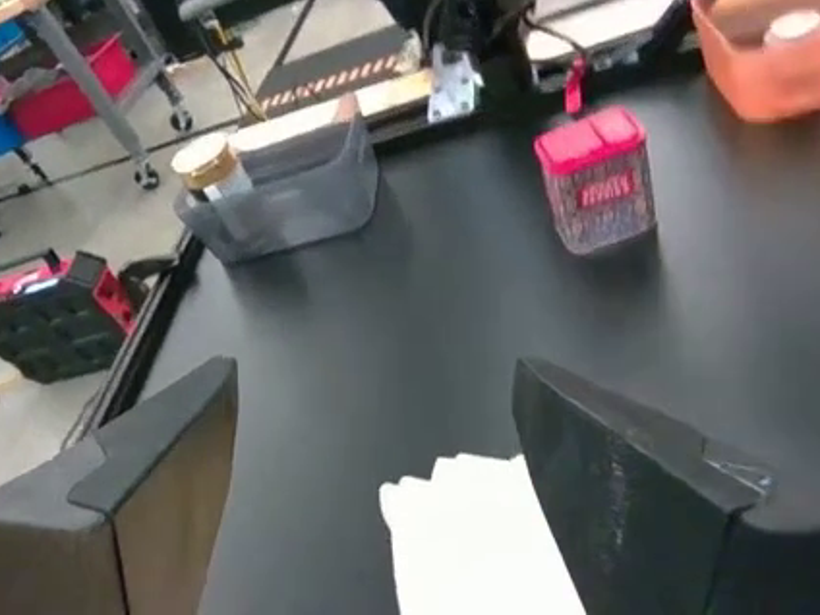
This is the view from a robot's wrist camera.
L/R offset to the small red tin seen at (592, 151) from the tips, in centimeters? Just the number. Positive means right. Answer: 17.1
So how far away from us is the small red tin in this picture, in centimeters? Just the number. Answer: 41.9
